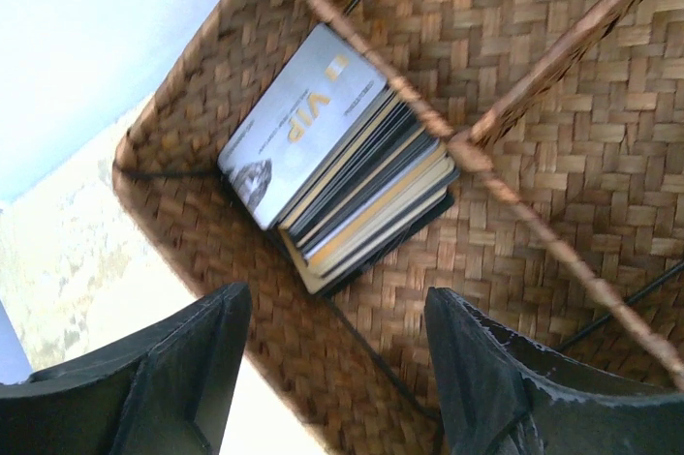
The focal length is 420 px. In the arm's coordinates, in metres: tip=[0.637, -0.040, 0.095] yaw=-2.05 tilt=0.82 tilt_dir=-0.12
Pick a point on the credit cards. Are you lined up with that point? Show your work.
Credit cards: pixel (344, 160)
Spot straight below the gripper: (392, 261)
Offset right in the image ≈ -0.018 m
Offset up in the image ≈ 0.050 m
Image right, in the arm's axes = (cos(yaw), sin(yaw)) = (cos(-2.05), sin(-2.05)) = (-0.461, -0.887)
Image up, in the arm's axes = (-sin(yaw), cos(yaw)) = (0.887, -0.461)
Move = offset right · image right + offset up · image up = -0.018 · (-0.461, -0.887) + 0.050 · (0.887, -0.461) = (0.053, -0.007) m
Goal = tip + move = (0.637, -0.040) + (0.053, -0.007) = (0.690, -0.047) m
Distance to move = √(0.053² + (-0.007)²) = 0.053 m
Lined up (within 0.02 m)? 0.053 ≥ 0.02, so no
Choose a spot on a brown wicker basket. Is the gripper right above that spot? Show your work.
Brown wicker basket: pixel (620, 165)
Spot straight below the gripper: (392, 261)
Offset right in the image ≈ 0.100 m
Offset up in the image ≈ 0.049 m
Image right, in the arm's axes = (cos(yaw), sin(yaw)) = (cos(-2.05), sin(-2.05)) = (-0.461, -0.887)
Image up, in the arm's axes = (-sin(yaw), cos(yaw)) = (0.887, -0.461)
Move = offset right · image right + offset up · image up = 0.100 · (-0.461, -0.887) + 0.049 · (0.887, -0.461) = (-0.003, -0.111) m
Goal = tip + move = (0.637, -0.040) + (-0.003, -0.111) = (0.634, -0.151) m
Distance to move = √((-0.003)² + (-0.111)²) = 0.111 m
Lined up (within 0.02 m)? 0.111 ≥ 0.02, so no
